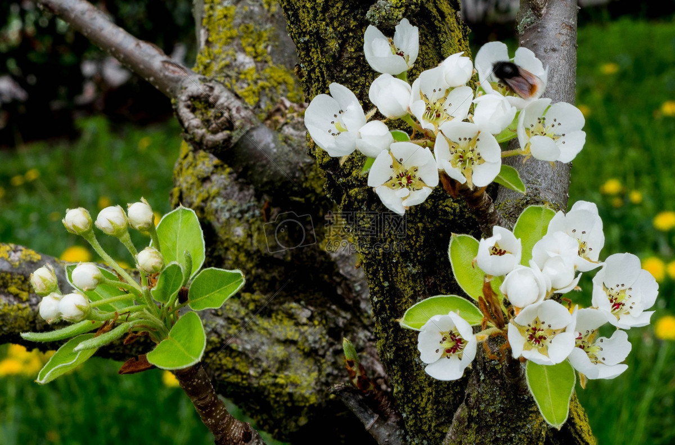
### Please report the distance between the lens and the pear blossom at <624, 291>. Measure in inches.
Estimated at 14.1 inches.

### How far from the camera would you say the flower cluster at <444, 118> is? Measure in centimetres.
About 34.3 centimetres from the camera.

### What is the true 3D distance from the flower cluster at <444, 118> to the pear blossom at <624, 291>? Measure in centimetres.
That's roughly 10.6 centimetres.

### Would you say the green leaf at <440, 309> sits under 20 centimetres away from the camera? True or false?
false

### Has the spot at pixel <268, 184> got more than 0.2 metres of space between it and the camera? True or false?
true

